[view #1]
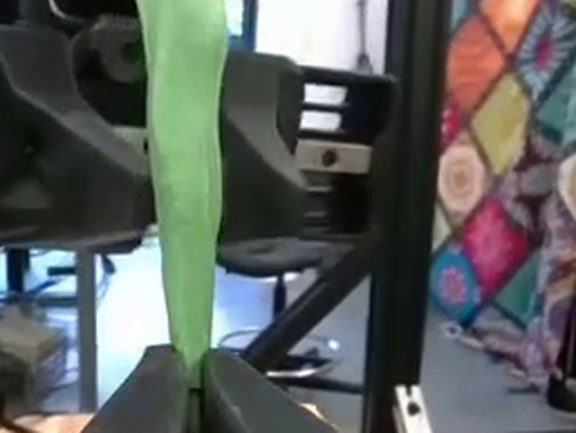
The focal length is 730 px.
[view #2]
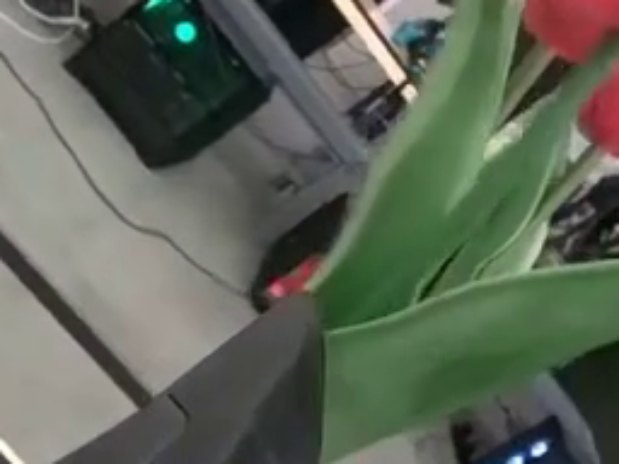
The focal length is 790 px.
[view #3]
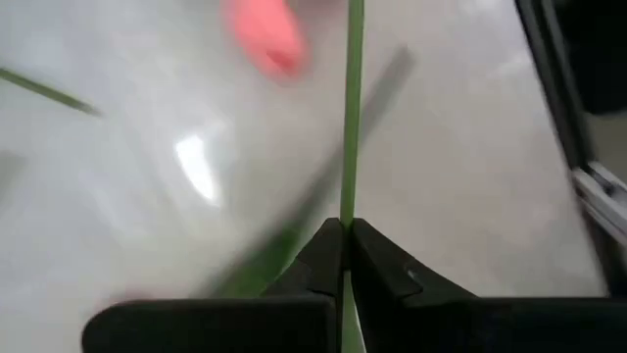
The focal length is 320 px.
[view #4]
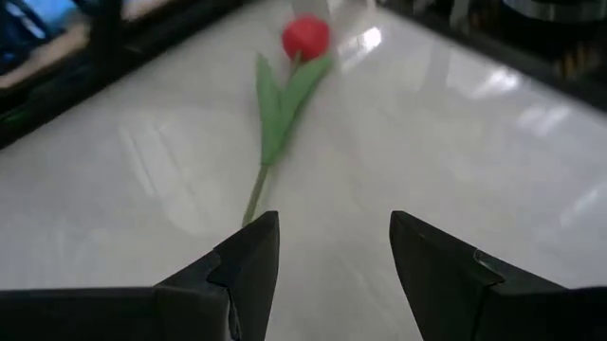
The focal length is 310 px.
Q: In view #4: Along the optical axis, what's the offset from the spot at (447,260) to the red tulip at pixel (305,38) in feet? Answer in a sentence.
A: The depth of the red tulip at pixel (305,38) minus the depth of the spot at (447,260) comes out to 0.5 feet.
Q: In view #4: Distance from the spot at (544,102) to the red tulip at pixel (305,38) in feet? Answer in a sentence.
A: Measured in 3D, the distance from the red tulip at pixel (305,38) to the spot at (544,102) is 0.5 feet.
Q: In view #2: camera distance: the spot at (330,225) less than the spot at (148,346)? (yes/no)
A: no
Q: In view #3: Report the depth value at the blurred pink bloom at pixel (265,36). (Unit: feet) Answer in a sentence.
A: The image puts the blurred pink bloom at pixel (265,36) at a depth of 0.5 feet.
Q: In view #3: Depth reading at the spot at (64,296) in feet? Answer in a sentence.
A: The distance between the lens and the spot at (64,296) is 0.6 feet.
